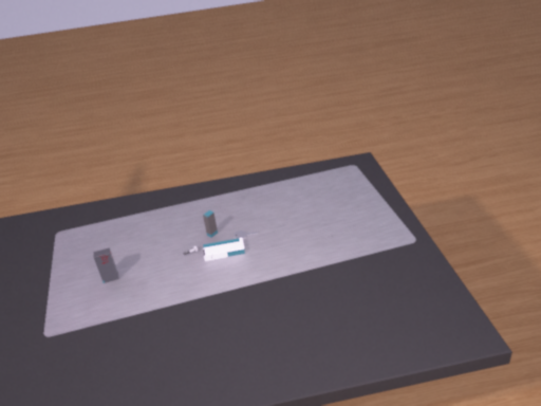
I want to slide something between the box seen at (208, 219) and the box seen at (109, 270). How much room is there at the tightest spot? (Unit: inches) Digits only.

6.9

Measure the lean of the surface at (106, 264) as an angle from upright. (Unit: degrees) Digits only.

0

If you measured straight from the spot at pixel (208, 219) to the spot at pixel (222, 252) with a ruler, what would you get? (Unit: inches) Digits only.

2.9

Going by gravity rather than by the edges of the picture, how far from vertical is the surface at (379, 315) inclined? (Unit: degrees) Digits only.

90

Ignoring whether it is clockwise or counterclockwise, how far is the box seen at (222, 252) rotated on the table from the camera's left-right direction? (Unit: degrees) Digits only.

9

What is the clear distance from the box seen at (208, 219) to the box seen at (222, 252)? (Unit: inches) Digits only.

1.2

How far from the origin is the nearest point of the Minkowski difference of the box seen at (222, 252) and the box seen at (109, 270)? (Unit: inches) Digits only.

6.1

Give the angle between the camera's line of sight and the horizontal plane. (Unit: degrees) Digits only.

35

